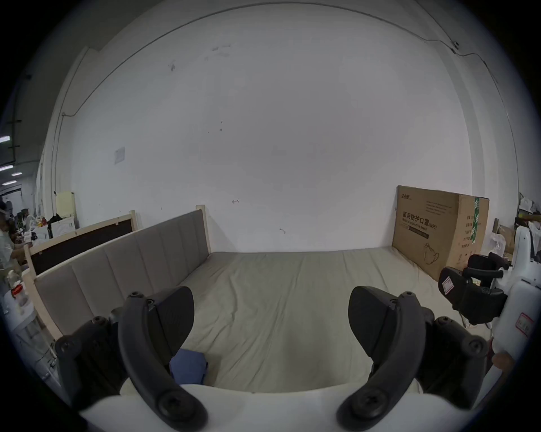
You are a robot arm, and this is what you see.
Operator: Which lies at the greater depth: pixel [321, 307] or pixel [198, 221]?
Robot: pixel [198, 221]
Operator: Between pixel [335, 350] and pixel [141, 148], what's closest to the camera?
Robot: pixel [335, 350]
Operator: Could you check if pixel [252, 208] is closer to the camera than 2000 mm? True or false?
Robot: true
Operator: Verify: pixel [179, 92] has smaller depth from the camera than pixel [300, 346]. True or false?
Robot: false
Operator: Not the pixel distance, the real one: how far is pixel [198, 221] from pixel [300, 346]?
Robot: roughly 955 mm
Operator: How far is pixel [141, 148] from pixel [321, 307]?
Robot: roughly 1832 mm
